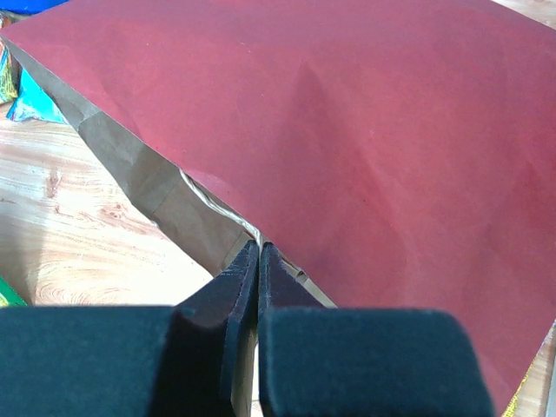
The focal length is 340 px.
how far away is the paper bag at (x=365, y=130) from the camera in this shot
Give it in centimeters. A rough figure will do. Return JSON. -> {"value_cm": 18}
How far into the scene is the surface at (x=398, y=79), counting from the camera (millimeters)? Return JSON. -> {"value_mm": 197}
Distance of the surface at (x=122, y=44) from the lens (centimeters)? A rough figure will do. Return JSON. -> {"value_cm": 18}
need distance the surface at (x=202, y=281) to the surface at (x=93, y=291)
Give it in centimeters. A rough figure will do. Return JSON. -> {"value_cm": 13}
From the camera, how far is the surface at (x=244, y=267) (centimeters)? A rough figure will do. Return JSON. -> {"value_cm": 11}
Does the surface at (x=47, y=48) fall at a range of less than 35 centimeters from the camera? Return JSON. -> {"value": true}
